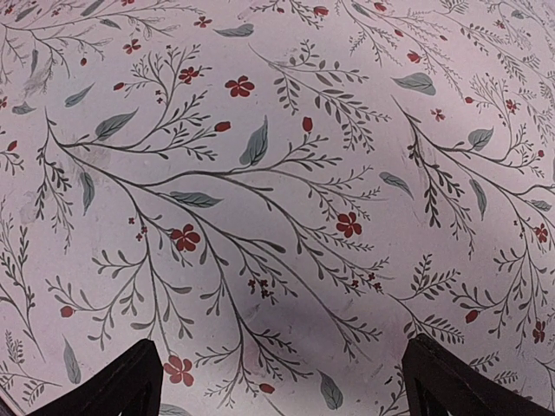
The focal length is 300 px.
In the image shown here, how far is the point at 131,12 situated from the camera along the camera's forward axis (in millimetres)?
183

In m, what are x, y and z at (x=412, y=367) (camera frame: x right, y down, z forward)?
(0.049, 0.059, 0.089)

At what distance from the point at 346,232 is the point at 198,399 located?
0.408ft

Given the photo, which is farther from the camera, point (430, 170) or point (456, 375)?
point (430, 170)

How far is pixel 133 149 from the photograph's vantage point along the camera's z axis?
160 millimetres

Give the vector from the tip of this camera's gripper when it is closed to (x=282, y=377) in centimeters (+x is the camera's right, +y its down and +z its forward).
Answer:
(0.0, 3.9, 4.6)

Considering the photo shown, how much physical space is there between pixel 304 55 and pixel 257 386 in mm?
201

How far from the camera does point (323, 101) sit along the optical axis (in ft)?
0.561

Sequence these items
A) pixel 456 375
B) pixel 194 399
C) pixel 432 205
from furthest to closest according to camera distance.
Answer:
1. pixel 432 205
2. pixel 194 399
3. pixel 456 375

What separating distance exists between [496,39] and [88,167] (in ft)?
1.173

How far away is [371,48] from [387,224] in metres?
0.126

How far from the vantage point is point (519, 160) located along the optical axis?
0.173 metres

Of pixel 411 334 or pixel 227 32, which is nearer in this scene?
pixel 411 334

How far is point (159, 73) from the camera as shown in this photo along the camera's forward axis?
17.1cm

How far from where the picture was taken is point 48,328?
135 millimetres

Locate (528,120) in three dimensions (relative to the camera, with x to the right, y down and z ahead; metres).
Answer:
(0.213, -0.073, 0.182)

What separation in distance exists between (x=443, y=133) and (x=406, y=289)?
105 mm

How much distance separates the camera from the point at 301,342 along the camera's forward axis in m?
0.144

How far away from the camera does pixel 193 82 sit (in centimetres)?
17.0

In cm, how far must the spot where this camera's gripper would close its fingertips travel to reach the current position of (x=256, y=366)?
5.8

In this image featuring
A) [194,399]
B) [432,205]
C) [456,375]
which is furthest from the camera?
[432,205]

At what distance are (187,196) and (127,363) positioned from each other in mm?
98

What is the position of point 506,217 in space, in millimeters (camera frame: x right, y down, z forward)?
(158, 8, 163)

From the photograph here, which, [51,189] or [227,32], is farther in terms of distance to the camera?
[227,32]

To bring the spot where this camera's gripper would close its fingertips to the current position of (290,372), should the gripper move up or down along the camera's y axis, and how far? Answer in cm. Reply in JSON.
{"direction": "down", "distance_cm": 3.6}

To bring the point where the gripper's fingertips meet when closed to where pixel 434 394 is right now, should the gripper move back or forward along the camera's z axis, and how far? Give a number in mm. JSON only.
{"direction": "back", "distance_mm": 21}

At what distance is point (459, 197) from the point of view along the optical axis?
6.45 inches
